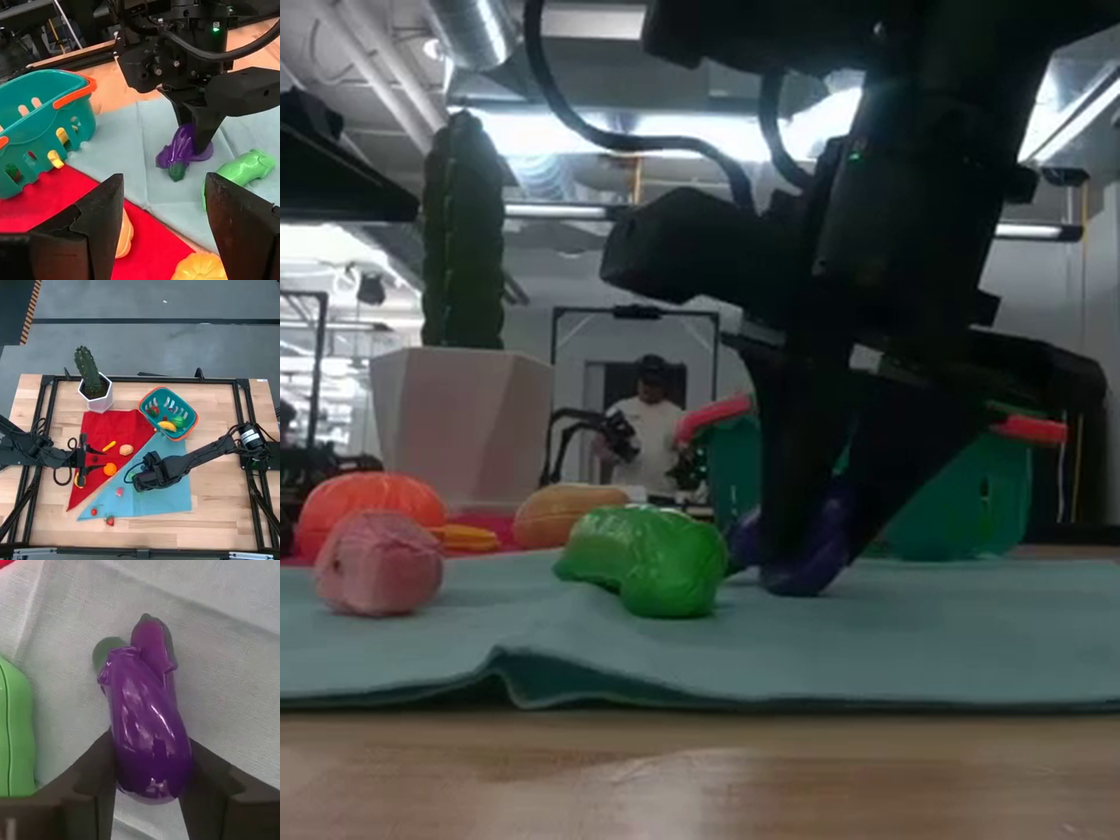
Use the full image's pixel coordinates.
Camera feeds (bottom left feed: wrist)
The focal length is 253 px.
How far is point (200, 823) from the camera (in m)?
0.077
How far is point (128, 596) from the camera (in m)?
0.115
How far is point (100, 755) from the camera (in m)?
0.076
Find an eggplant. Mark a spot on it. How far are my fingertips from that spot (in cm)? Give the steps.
Where the fingertips would meet: at (149, 741), depth ≈ 10.9 cm
Eggplant: at (145, 719), depth ≈ 7.9 cm
Forward = object depth − fingertip depth = 7.9 − 10.9 = -3.0 cm
Right of the fingertips ≈ -0.4 cm
Down from the fingertips ≈ -1.2 cm
Total distance = √(forward² + right² + down²) = √((-3.0)² + (-0.4)² + (-1.2)²) = 3.3 cm
